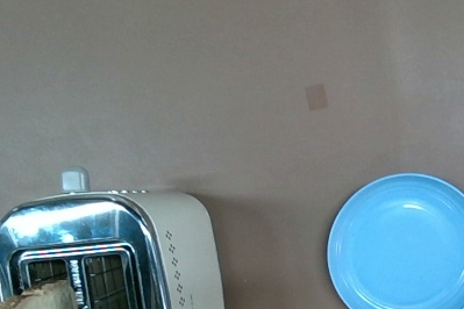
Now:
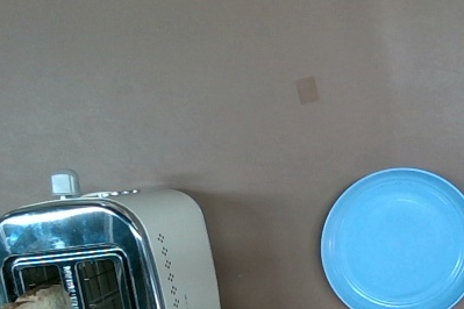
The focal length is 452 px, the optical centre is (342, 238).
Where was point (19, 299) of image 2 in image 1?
[24, 292]
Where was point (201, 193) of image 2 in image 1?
[209, 197]
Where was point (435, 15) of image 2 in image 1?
[442, 26]
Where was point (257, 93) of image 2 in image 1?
[267, 99]
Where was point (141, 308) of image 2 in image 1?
[146, 304]
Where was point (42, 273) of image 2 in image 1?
[48, 269]
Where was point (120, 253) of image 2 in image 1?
[128, 248]
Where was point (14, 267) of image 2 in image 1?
[21, 261]
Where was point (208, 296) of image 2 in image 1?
[213, 299]
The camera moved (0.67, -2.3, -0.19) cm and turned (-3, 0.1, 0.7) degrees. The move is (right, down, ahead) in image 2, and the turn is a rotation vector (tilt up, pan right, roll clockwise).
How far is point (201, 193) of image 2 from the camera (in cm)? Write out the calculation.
Same point in image 1: (209, 197)
Lens distortion: small
Without the rotation = (209, 197) rotated by (3, -0.1, -0.7) degrees = (207, 175)
Parallax in y = 175 - 193 = -18 px
Pixels from centre = 175 - 238 = -63 px
Depth = (focal length * move down - pixels from centre * move ahead) / parallax = (452 * (-2.3) - (-63) * (-0.19)) / (-18) = (-1039.6 - 11.97) / (-18) = -1051.57 / (-18) = 58.4 cm
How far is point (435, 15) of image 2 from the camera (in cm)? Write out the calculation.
Same point in image 1: (442, 26)
Lens distortion: small
Without the rotation = (442, 26) rotated by (3, -0.1, -0.7) degrees = (441, -5)
Parallax in y = -5 - 15 = -20 px
Pixels from centre = -5 - 238 = -243 px
Depth = (focal length * move down - pixels from centre * move ahead) / parallax = (452 * (-2.3) - (-243) * (-0.19)) / (-20) = (-1039.6 - 46.17) / (-20) = -1085.77 / (-20) = 54.3 cm
